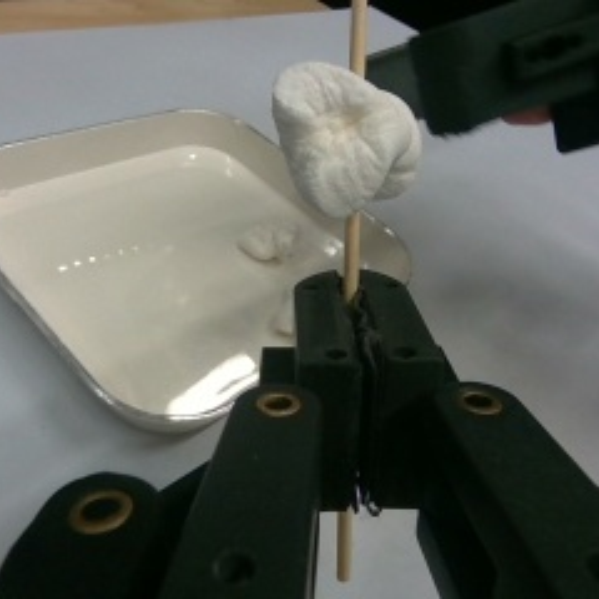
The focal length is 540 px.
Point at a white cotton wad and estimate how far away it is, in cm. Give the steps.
Location: (348, 128)
Opposite edges: (319, 63), (373, 197)
Span in the image = √((373 − 319)² + (197 − 63)²) = 144 px
Physical span ≈ 2.5 cm
Depth = focal length × physical span / span in the image = 540 × 2.5 / 144 = 9.4 cm
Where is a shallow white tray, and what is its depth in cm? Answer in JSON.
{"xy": [106, 210], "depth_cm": 23.6}
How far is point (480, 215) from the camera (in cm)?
31.9
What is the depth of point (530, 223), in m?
0.329
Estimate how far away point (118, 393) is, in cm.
17.6
